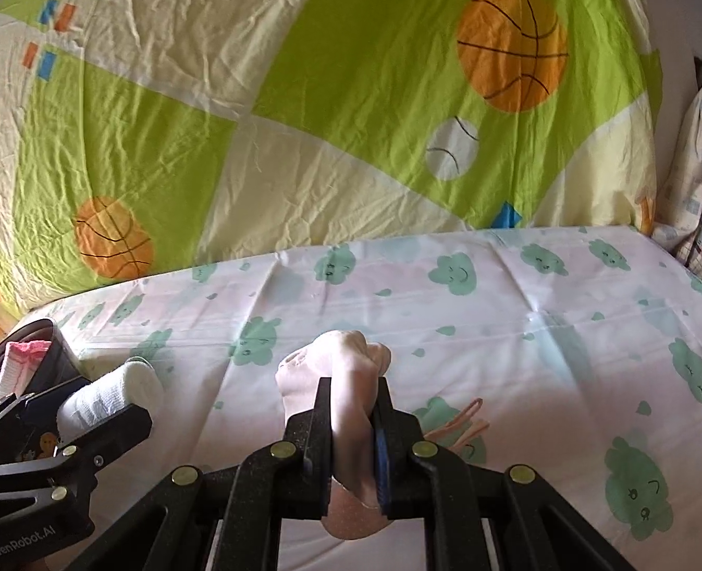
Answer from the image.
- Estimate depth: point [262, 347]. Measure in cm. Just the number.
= 24.2
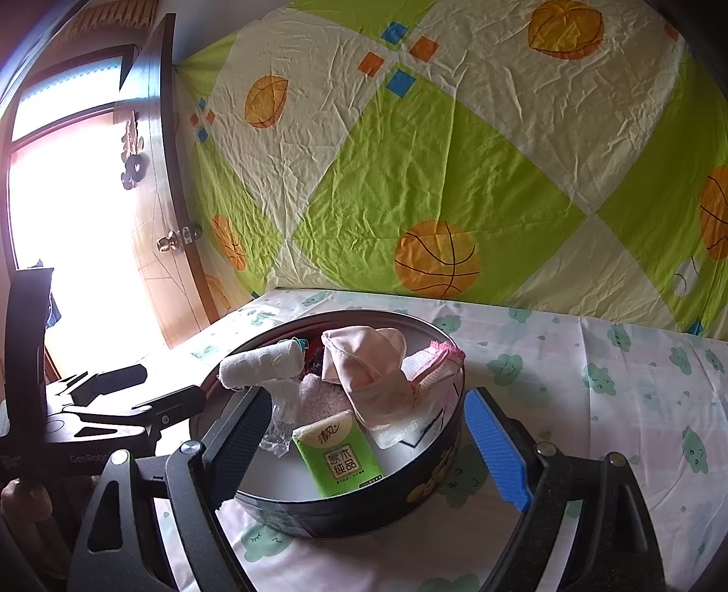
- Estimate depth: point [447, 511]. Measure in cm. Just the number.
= 17.0
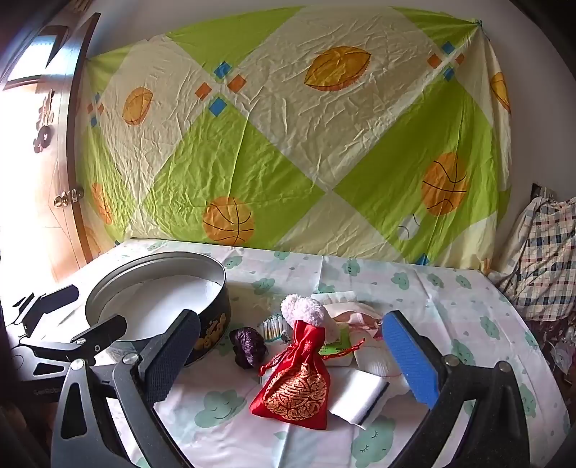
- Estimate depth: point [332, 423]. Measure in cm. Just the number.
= 18.4
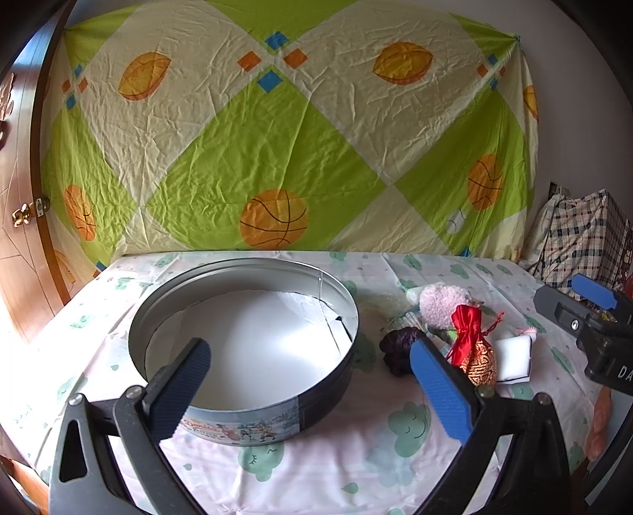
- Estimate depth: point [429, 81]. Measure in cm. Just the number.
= 36.1
